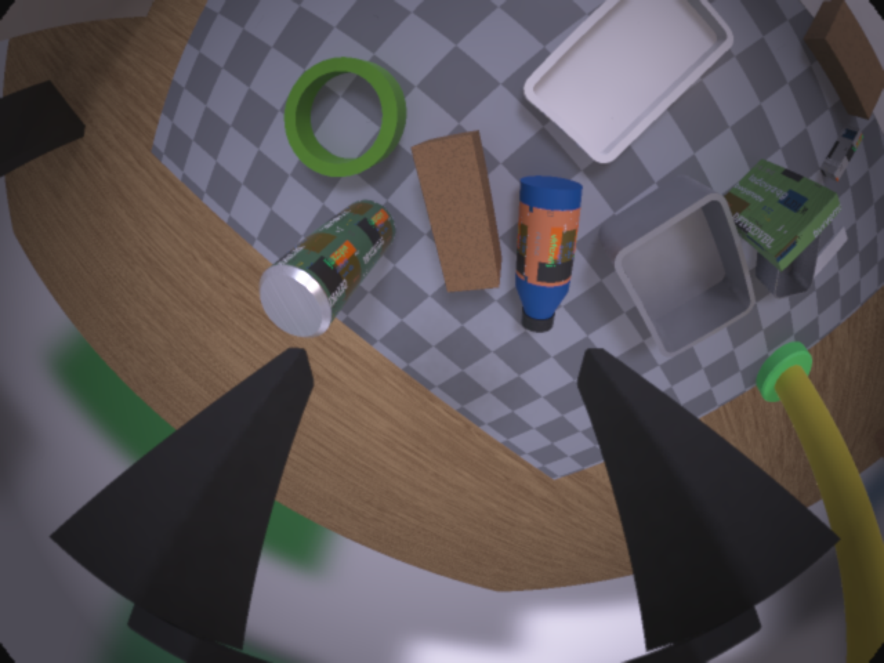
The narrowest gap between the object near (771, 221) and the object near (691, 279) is 0.6 cm.
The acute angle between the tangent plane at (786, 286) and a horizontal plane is 90 deg.
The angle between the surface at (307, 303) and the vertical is 90 deg.
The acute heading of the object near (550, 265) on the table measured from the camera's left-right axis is 87 deg.
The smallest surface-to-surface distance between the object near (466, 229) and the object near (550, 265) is 1.2 cm.
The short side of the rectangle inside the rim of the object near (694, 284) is 9.1 cm.
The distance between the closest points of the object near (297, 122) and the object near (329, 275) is 2.6 cm.
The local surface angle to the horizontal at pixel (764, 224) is 90 deg.
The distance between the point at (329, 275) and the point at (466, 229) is 9.6 cm.
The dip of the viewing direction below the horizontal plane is 50 deg.
